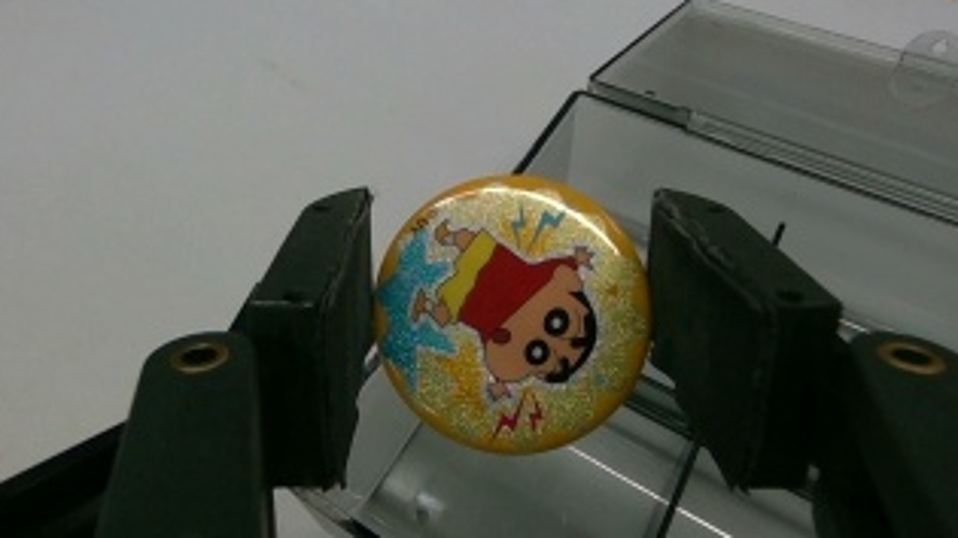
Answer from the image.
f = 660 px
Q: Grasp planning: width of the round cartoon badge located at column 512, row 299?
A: 0.037 m
